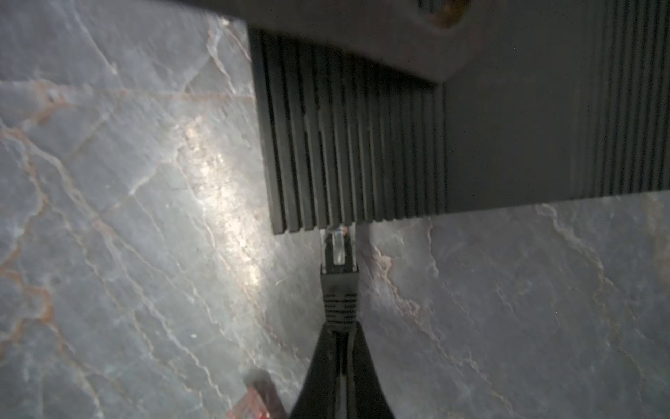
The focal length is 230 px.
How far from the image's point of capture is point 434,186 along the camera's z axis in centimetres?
6.8

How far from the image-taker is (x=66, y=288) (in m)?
0.091

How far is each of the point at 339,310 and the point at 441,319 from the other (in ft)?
0.175

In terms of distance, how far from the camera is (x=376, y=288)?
9.9 cm

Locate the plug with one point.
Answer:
(339, 254)

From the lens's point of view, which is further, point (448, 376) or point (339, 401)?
point (448, 376)

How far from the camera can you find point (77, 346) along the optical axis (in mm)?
95

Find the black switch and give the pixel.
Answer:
[362, 138]

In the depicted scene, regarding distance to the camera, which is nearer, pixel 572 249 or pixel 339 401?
pixel 339 401

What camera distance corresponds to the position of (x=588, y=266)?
104 millimetres

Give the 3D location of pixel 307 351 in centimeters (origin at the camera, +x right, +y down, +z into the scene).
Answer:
(-1.3, 6.0, 10.1)

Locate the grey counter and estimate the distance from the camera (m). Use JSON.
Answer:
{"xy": [126, 217], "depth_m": 0.089}

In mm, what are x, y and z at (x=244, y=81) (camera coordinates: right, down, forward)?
(-34, -40, 85)

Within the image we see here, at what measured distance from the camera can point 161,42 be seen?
81 millimetres

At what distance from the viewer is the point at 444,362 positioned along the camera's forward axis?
0.106 meters

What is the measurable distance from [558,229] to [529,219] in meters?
0.015

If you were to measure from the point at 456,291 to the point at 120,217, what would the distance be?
137mm

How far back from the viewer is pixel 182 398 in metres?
0.101

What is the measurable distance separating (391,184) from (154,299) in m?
0.102

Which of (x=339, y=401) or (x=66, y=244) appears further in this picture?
(x=66, y=244)
